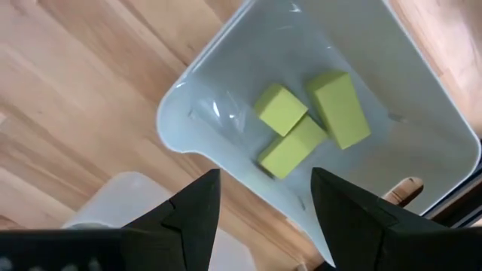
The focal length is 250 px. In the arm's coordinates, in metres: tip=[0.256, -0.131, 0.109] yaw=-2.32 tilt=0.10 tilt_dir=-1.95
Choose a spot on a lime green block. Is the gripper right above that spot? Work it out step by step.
Lime green block: at (280, 109)
Going straight down, the gripper lands at: (245, 114)
Offset right in the picture ≈ 0.024 m
Offset up in the picture ≈ 0.010 m
Picture right, in the arm's axes = (cos(yaw), sin(yaw)) = (cos(-2.32), sin(-2.32)) = (-0.681, -0.732)
Picture up, in the arm's axes = (-sin(yaw), cos(yaw)) = (0.732, -0.681)
Move = offset right × picture right + offset up × picture up = 0.024 × (-0.681, -0.732) + 0.010 × (0.732, -0.681) = (-0.009, -0.024) m
New position = tip + move = (0.256, -0.131) + (-0.009, -0.024) = (0.247, -0.155) m
Distance to move = √((-0.009)² + (-0.024)²) = 0.026 m
Lined up (within 0.02 m)? 0.026 ≥ 0.02, so no
